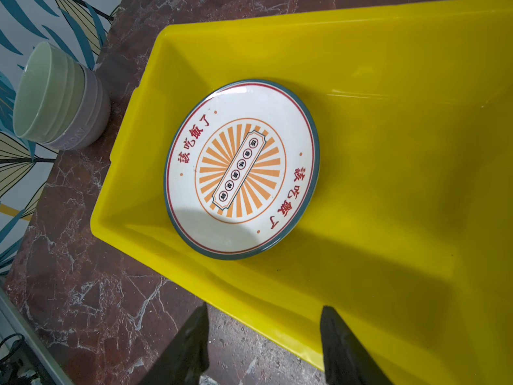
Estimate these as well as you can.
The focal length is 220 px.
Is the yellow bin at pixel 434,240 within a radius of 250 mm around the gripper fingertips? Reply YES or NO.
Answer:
YES
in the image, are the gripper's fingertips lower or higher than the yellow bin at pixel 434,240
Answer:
lower
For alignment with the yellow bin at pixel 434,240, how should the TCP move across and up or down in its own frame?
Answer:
right 161 mm; down 42 mm
